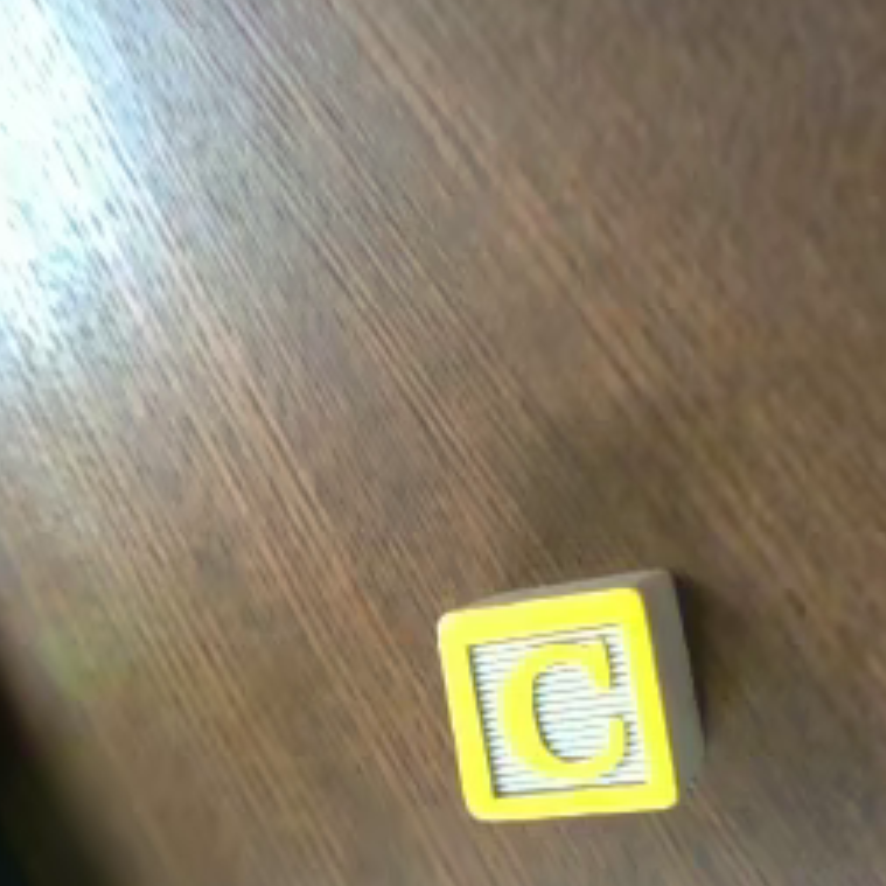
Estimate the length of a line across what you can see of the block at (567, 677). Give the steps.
Physical size ≈ 3.2 cm
Opposite edges: (553, 586), (590, 814)
Size in pixels = √((590 - 553)² + (814 - 586)²) = 231 px
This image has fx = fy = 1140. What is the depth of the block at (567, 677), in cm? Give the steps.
Depth = focal length × physical size / size in pixels = 1140 × 3.2 / 231 = 15.8 cm
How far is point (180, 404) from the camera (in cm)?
21.4
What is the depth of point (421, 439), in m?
0.195
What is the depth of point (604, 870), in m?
0.183
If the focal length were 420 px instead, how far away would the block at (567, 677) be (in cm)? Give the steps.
Depth = focal length × physical size / size in pixels = 420 × 3.2 / 231 = 5.8 cm
